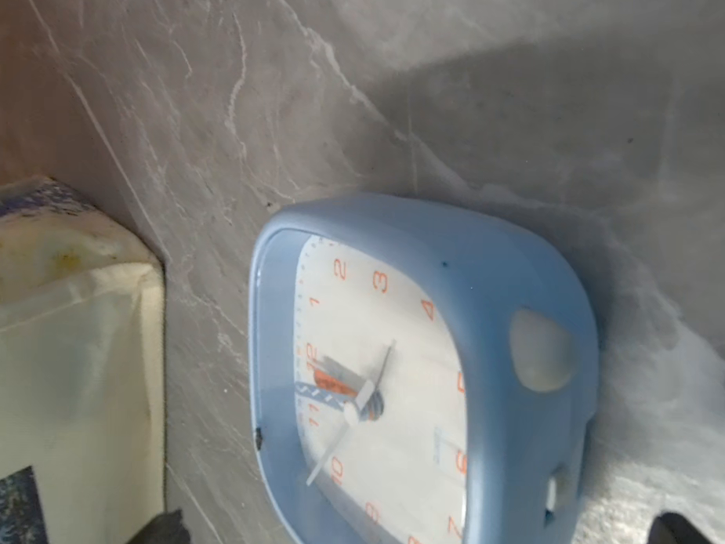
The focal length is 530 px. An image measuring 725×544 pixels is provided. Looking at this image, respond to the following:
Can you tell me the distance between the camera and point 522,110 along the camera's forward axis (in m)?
0.123

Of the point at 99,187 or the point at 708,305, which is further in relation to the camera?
the point at 99,187

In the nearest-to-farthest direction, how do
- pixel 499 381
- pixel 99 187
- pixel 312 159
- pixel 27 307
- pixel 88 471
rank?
pixel 499 381 → pixel 312 159 → pixel 27 307 → pixel 88 471 → pixel 99 187

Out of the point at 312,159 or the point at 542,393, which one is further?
the point at 312,159

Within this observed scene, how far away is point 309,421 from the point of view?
154 mm

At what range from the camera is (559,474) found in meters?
0.101

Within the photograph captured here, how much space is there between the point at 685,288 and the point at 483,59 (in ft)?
0.226

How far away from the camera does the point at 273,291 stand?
0.484 feet

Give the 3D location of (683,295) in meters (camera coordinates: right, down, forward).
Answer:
(0.068, 0.005, 0.105)

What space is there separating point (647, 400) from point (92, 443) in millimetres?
249

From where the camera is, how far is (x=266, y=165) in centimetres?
20.1

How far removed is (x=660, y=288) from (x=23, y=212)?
0.993 ft

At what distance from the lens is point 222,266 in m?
0.236

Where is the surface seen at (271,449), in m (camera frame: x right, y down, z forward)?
(-0.025, 0.047, 0.158)

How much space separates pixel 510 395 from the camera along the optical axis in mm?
88

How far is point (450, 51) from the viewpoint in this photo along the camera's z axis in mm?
134

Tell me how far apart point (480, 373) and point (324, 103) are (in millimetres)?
113

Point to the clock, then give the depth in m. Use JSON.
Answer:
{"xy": [411, 426], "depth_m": 0.121}
